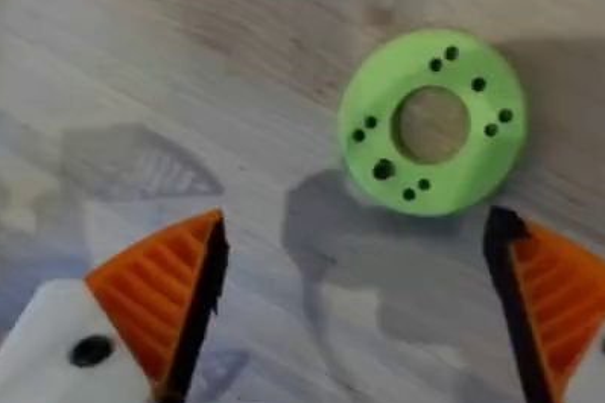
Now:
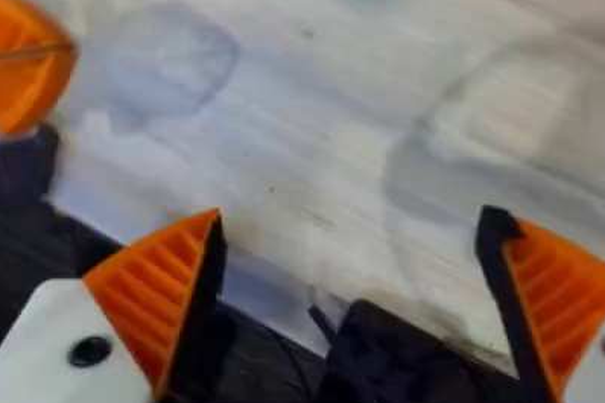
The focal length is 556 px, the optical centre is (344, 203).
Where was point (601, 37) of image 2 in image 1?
out of view
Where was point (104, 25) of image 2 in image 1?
[61, 218]
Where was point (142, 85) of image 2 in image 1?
hidden
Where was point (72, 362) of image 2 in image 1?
on the gripper
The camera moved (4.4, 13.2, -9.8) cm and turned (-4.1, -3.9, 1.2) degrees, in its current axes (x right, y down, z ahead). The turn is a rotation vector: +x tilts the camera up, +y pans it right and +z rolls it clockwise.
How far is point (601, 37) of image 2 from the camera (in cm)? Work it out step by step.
Same point in image 1: out of view, so can't triangulate
Depth by eye ≈ 35.3 cm
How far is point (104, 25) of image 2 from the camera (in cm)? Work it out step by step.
Same point in image 1: (61, 218)
Lens distortion: small
With the camera's turn undone = (61, 218) rotated by (4.1, 3.9, -1.2) degrees = (107, 184)
Disparity in y = 184 − 25 = 159 px
Pixels from centre = 184 − 203 = -19 px
Depth = (focal length × move down − pixels from centre × move ahead) / disparity = (556 × 13.2 − (-19) × (-9.8)) / 159 = (7339.2 − 186.2) / 159 = 7153 / 159 = 45.0 cm
